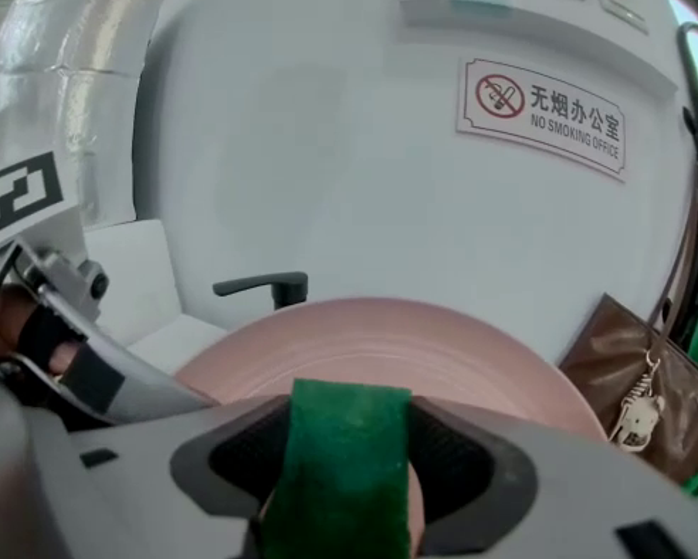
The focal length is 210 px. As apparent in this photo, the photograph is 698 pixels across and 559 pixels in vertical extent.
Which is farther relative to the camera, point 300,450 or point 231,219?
point 231,219

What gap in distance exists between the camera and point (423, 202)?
0.866ft

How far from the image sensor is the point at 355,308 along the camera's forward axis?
0.443 feet

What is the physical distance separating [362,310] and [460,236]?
200mm

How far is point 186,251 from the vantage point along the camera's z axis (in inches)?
16.97

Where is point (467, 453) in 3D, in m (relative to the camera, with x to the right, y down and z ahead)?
(0.043, 0.062, 0.057)

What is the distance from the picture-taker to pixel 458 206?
0.823ft

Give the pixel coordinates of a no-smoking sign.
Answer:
(548, 114)

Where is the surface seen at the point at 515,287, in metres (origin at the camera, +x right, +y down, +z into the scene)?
(0.225, 0.008, 0.248)

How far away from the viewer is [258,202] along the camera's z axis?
339 mm

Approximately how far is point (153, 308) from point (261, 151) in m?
0.41

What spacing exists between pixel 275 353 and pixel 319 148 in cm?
28.7

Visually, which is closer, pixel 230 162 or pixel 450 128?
pixel 450 128

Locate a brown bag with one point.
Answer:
(653, 386)

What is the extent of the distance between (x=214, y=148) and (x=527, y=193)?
51.5 cm

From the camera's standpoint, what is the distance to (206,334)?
40.0 cm

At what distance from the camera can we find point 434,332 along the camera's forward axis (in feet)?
0.39

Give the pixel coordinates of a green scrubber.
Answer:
(342, 507)

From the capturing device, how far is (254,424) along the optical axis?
0.07 metres
